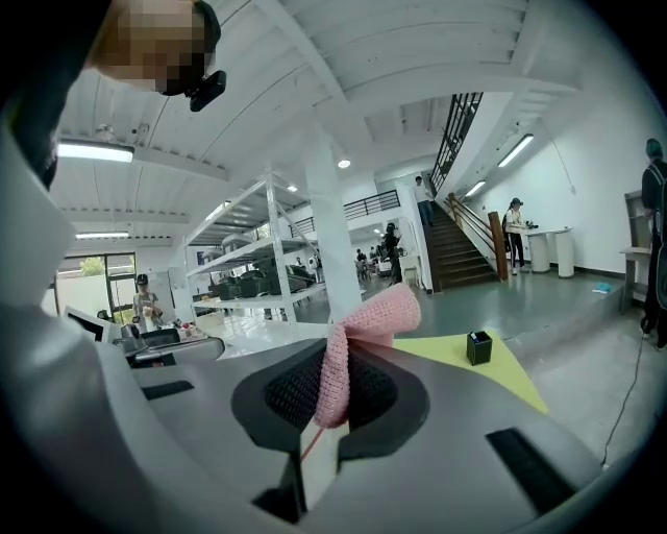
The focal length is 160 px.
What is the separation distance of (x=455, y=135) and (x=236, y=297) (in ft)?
17.43

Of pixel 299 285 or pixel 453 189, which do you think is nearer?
pixel 299 285

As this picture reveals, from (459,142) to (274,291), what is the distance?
4930mm

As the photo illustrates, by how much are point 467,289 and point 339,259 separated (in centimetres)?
252.6

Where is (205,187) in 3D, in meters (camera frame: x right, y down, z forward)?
(-2.266, -1.304, 2.149)

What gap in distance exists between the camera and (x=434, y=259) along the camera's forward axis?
2624 millimetres

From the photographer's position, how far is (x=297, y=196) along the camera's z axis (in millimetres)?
1372

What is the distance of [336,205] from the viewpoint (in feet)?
4.37

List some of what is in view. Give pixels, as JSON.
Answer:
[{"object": "pink knitted cloth", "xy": [359, 318]}]

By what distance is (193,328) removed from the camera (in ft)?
4.73

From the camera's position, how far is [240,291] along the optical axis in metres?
1.44

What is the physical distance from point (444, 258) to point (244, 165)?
4.13m

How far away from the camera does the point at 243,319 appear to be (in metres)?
2.06

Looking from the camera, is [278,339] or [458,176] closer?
[278,339]

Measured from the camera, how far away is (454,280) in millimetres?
2617

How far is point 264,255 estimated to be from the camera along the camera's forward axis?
1.60 meters

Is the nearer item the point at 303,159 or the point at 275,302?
the point at 275,302

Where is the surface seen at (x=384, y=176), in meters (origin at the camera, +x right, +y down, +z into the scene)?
(2.292, -4.056, 6.840)
